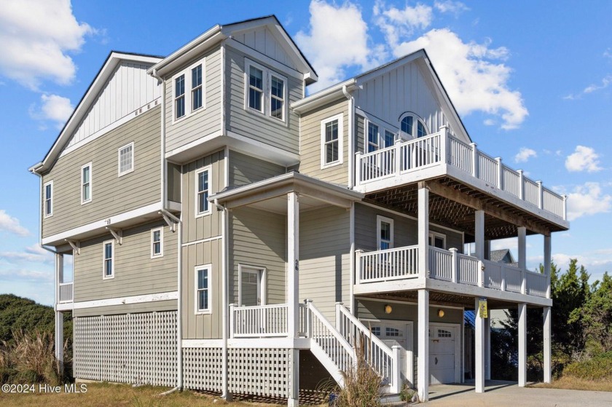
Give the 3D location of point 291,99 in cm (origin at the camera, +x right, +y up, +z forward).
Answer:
(-50, 346, 1986)

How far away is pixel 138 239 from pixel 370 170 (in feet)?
29.0

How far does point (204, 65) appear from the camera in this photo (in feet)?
60.2

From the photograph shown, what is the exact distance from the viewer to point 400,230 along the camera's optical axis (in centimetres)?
1986

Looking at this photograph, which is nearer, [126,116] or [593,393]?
[593,393]

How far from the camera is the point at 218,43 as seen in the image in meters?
17.9

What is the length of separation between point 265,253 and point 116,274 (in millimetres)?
6900

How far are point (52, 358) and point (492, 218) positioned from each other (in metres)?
17.4

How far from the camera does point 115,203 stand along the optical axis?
70.9 ft

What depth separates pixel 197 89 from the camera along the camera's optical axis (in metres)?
18.5

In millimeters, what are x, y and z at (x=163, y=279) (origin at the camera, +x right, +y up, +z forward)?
(-4680, -2514, 19641)

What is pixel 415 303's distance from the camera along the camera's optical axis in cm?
1983

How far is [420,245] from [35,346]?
51.4 ft

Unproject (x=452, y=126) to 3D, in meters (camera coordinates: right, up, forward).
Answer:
(6.01, 3.16, 24.47)

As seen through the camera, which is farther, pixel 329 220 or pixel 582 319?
pixel 582 319

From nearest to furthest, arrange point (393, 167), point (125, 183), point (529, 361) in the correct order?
point (393, 167)
point (125, 183)
point (529, 361)

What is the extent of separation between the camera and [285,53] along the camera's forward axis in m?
20.0

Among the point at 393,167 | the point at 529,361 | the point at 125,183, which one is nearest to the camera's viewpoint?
the point at 393,167

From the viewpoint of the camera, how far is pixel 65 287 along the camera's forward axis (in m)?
25.2

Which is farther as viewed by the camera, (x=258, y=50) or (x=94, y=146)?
(x=94, y=146)

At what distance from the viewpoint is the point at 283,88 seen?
64.5ft

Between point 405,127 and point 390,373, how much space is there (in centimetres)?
980

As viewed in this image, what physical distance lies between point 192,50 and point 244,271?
7019 mm
